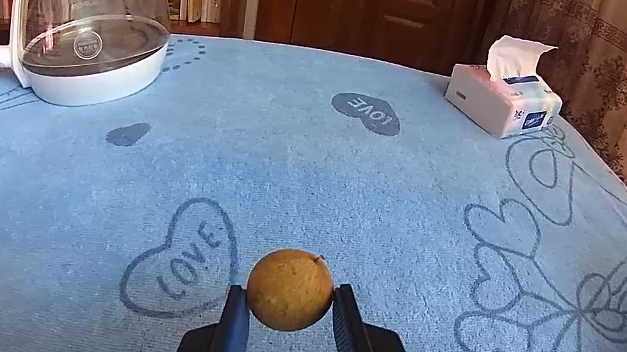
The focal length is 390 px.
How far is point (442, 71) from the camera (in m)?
1.313
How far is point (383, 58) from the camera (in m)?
1.322
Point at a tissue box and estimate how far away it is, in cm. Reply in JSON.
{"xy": [517, 104], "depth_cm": 34.9}
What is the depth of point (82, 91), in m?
0.290
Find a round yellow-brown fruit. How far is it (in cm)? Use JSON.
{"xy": [289, 283], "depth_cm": 11.1}
